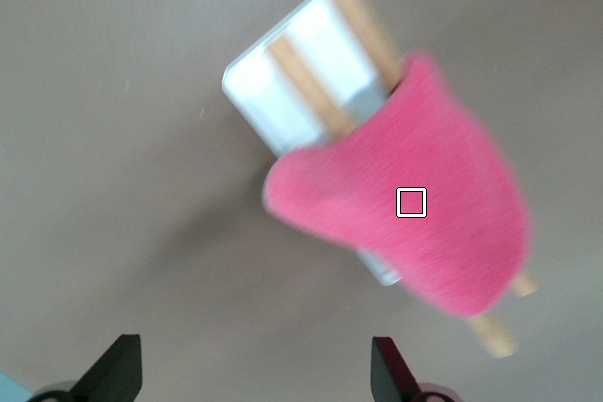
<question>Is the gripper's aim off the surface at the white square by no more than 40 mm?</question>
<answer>No.</answer>
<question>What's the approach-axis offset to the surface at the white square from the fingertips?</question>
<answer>About 40 mm.</answer>
